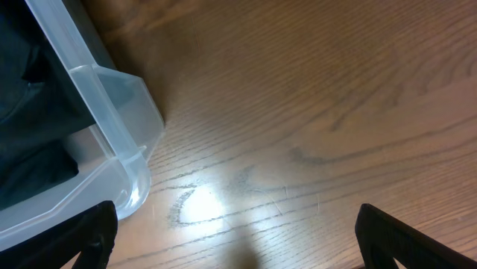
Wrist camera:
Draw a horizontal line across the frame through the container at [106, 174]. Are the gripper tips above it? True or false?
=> False
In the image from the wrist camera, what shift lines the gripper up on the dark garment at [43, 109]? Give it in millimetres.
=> Left by 159 millimetres, up by 8 millimetres
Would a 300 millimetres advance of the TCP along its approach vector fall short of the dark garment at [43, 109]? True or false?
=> False
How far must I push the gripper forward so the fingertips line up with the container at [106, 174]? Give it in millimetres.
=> 163 millimetres
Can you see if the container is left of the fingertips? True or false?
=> True
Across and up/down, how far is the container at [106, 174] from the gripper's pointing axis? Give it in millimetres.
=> Left by 152 millimetres, down by 89 millimetres
